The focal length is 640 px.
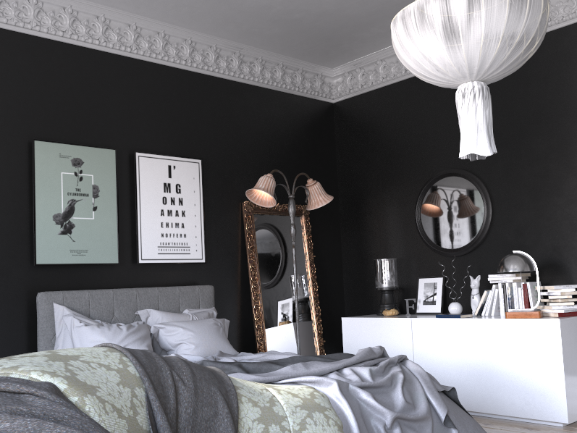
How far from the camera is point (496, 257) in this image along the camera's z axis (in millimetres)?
6450

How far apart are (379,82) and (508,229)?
2.35m

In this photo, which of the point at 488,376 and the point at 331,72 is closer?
the point at 488,376

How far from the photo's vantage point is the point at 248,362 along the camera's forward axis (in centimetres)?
430

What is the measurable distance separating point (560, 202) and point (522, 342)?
1397 millimetres

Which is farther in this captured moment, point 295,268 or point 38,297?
point 295,268

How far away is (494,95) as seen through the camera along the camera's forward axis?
654 cm

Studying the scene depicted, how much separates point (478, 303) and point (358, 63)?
325cm

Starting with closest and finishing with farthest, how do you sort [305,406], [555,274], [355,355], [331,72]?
[305,406] < [355,355] < [555,274] < [331,72]

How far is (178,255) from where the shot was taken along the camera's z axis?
6.25 m

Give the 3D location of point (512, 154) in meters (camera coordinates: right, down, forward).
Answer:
(2.19, -0.60, 6.37)

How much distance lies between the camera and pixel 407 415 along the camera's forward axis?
12.8ft

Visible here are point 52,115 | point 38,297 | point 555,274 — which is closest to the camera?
point 38,297

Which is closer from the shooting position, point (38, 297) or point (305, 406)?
point (305, 406)

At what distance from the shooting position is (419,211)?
7090 mm

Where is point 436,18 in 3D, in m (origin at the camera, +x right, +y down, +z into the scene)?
(0.70, -0.93, 3.08)

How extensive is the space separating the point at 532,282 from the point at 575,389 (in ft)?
3.26

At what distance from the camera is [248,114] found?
7.16 m

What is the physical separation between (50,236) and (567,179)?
15.2 feet

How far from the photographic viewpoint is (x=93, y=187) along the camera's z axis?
18.8 ft

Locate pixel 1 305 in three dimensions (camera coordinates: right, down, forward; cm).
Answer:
(-232, 72, 510)

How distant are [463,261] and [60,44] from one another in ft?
14.6

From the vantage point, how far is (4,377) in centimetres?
106
